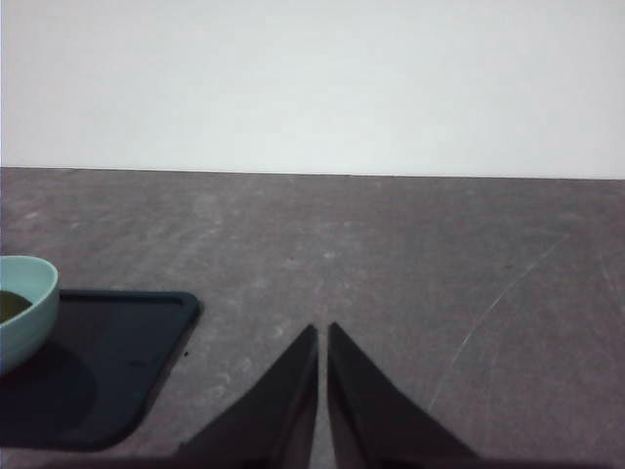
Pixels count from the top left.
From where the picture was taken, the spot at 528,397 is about 30 cm away.
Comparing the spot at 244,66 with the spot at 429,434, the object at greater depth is the spot at 244,66.
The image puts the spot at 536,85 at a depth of 64 cm.
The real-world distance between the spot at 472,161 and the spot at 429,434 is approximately 68 cm.
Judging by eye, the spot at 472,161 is 69 cm from the camera.
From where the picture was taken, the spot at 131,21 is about 66 cm away.
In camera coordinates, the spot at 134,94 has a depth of 70 cm.
